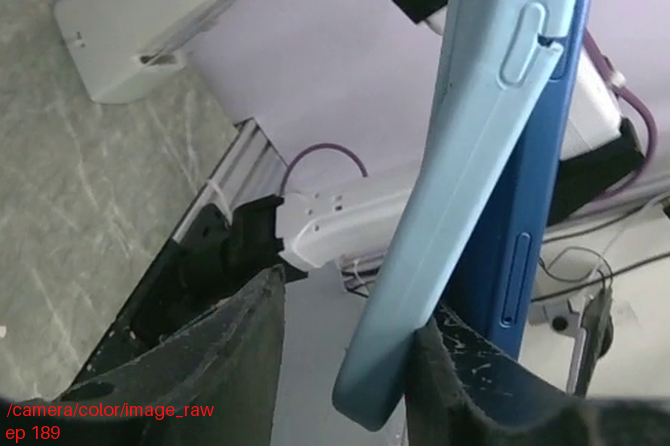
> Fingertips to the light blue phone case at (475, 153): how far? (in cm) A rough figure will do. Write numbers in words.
six centimetres
